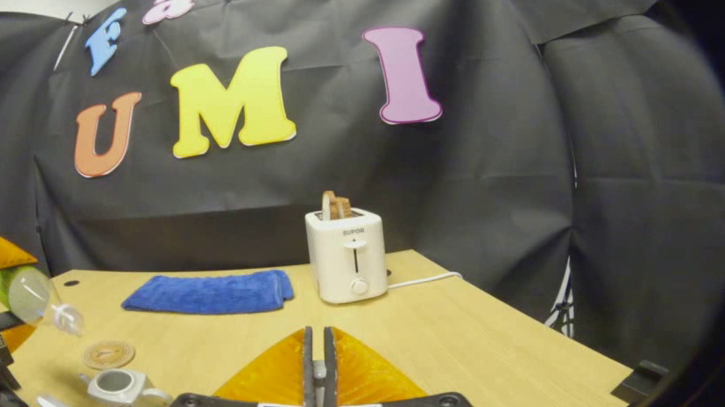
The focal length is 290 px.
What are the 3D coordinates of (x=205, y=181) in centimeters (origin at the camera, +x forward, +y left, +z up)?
(70.3, 42.1, 7.5)

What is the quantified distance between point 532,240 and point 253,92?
0.890 m

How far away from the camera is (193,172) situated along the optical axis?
70.0 centimetres

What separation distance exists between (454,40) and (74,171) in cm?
133.5

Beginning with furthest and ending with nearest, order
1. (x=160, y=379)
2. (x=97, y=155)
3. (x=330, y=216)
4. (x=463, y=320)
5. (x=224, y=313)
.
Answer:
(x=97, y=155) > (x=330, y=216) > (x=224, y=313) > (x=463, y=320) > (x=160, y=379)

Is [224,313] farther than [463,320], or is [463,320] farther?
[224,313]

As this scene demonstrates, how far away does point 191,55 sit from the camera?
0.681 meters

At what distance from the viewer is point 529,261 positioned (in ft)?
2.386

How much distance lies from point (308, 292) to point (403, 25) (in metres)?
0.820

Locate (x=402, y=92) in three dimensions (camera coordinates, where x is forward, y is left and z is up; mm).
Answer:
(690, -111, 319)

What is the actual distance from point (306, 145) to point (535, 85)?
0.688 metres

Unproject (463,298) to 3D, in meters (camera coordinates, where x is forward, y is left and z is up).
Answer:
(0.466, -0.184, -0.182)

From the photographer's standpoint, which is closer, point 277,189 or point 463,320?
point 463,320

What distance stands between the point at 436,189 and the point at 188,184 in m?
0.673

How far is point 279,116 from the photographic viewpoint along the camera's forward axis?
70.2 cm

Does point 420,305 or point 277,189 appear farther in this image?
point 277,189

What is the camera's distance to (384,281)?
507 millimetres

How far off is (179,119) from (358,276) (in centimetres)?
70.5

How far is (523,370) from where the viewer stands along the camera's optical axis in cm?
23.3

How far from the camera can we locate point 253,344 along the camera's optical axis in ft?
1.147

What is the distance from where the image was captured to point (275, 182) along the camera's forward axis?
714mm

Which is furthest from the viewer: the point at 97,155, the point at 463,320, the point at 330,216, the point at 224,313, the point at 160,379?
the point at 97,155

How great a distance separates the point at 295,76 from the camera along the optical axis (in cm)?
69.4
